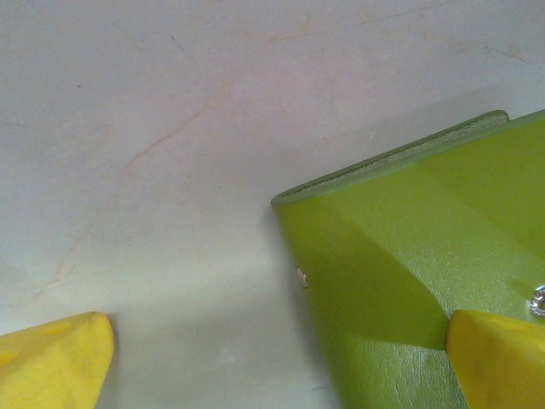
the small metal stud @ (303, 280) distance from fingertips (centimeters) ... 1.7
